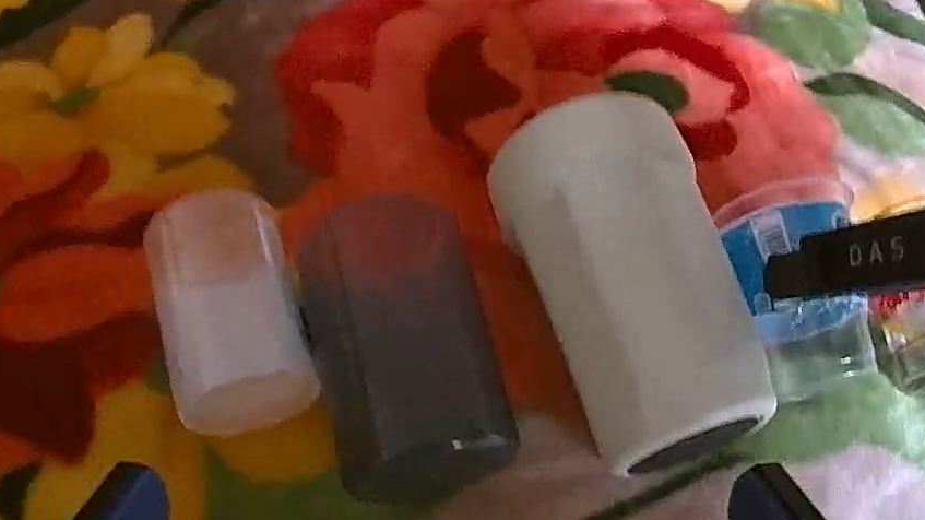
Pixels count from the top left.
the small frosted cup seen at column 227, row 318 size along longest axis: 8.3 cm.
the white cup seen at column 631, row 285 distance from lens: 22.2 cm.
Euclidean the small frosted cup seen at column 227, row 318–the white cup seen at column 631, row 285: 12.5 cm.
the small frosted cup seen at column 227, row 318 camera range: 22.5 cm.
